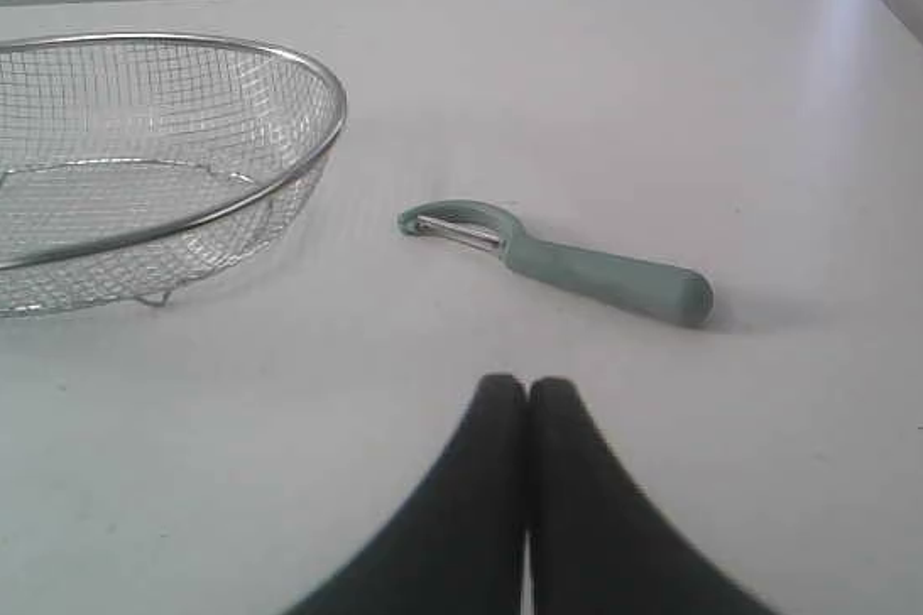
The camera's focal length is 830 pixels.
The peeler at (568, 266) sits 10.2 in from the gripper's fingertips.
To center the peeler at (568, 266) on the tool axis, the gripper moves 0.9 in to the right and 3.1 in down.
